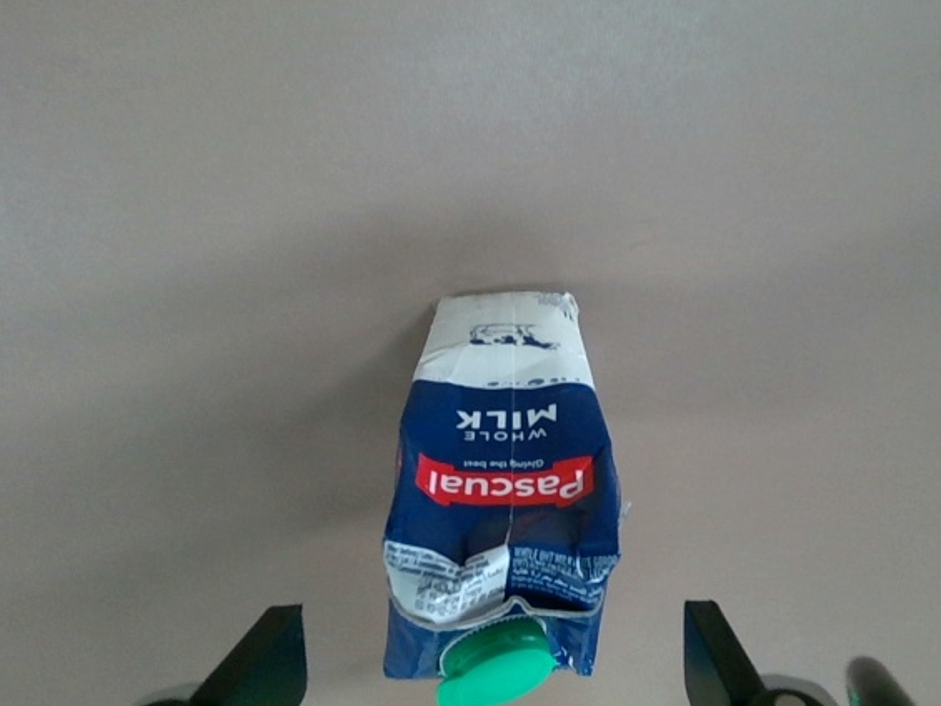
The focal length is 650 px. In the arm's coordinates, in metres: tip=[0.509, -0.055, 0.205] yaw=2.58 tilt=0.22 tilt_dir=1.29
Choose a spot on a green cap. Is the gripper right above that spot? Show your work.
Green cap: at (495, 666)
Spot straight below the gripper: (493, 594)
Offset right in the image ~ -0.001 m
Offset up in the image ~ -0.023 m
Image right, in the arm's axes = (cos(yaw), sin(yaw)) = (cos(2.58), sin(2.58)) = (-0.846, 0.533)
Image up, in the arm's axes = (-sin(yaw), cos(yaw)) = (-0.533, -0.846)
Move = offset right * image right + offset up * image up = -0.001 * (-0.846, 0.533) + (-0.023) * (-0.533, -0.846) = (0.013, 0.019) m
Target = tip + move = (0.509, -0.055) + (0.013, 0.019) = (0.522, -0.036) m
Distance to move = sqrt(0.013**2 + 0.019**2) = 0.023 m
Lined up (within 0.02 m)? 0.023 >= 0.02, so no
